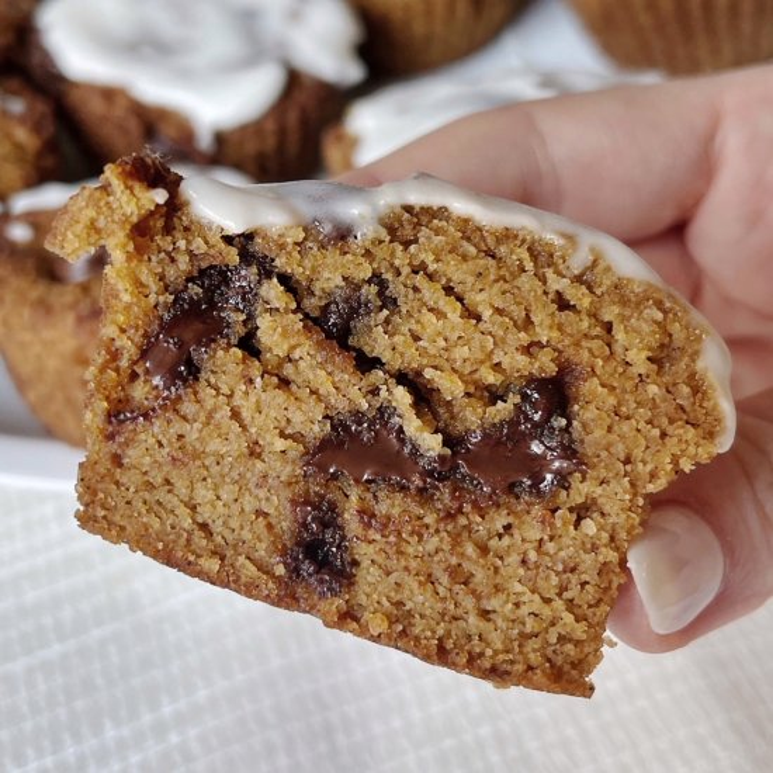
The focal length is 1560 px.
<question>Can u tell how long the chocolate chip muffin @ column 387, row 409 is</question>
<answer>6.5 centimeters</answer>
